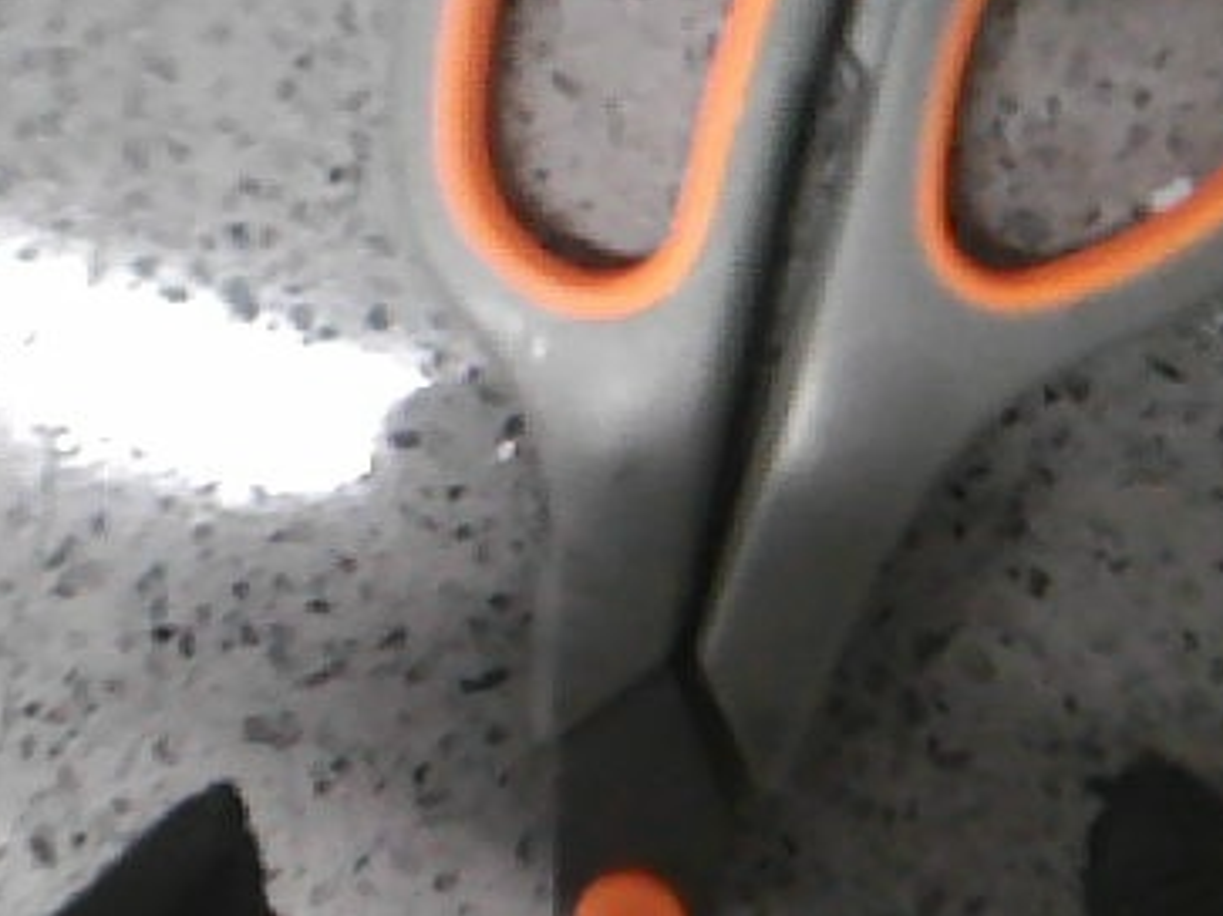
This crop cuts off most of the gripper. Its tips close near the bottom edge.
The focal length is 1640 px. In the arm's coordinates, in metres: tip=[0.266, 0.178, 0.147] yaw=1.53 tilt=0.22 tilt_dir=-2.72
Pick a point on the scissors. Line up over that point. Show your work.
Scissors: pixel (715, 543)
Where the gripper would land: (730, 769)
Error right in the picture ≈ -0.001 m
Error up in the picture ≈ 0.020 m
Picture right, in the arm's axes = (cos(yaw), sin(yaw)) = (cos(1.53), sin(1.53)) = (0.041, 0.999)
Picture up, in the arm's axes = (-sin(yaw), cos(yaw)) = (-0.999, 0.041)
Move = error right × picture right + error up × picture up = -0.001 × (0.041, 0.999) + 0.020 × (-0.999, 0.041) = (-0.020, 0.000) m
New position = tip + move = (0.266, 0.178) + (-0.020, 0.000) = (0.246, 0.178) m
Length of the move = √((-0.020)² + 0.000²) = 0.02000 m
Lined up already (within 0.02 m)? 0.02000 ≥ 0.02, so no
